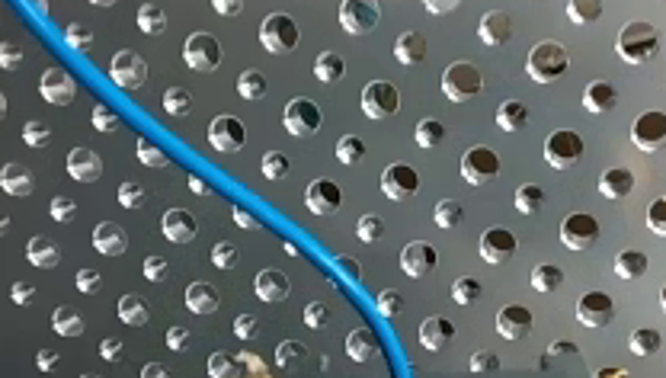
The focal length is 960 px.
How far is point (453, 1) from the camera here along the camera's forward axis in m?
0.224

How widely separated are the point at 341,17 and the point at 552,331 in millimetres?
91

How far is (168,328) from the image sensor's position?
0.261m

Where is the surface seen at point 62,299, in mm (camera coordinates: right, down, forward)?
(-73, 30, 268)

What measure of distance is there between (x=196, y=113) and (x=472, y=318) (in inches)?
3.34

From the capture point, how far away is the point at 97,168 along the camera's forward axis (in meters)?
0.258

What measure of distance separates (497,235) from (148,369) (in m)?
0.104

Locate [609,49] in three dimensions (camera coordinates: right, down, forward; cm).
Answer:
(6.2, -3.1, 21.5)

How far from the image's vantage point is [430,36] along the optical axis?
22.5 centimetres

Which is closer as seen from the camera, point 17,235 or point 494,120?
point 494,120

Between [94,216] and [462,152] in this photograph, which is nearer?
[462,152]

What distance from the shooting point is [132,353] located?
0.266m

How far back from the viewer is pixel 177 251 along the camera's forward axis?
255mm

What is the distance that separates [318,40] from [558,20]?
0.056m

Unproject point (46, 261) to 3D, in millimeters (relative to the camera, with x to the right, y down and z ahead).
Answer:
(-77, 20, 268)

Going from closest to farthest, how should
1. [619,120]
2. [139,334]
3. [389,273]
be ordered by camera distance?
[619,120]
[389,273]
[139,334]

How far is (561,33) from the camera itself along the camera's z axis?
21.7 cm

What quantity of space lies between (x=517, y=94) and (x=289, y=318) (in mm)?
82

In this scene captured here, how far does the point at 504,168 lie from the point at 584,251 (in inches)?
1.09

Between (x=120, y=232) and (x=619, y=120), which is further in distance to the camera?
(x=120, y=232)

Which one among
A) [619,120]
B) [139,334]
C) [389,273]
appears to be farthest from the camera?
[139,334]

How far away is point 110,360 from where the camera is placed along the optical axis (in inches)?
10.56

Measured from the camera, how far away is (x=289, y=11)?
23.2cm
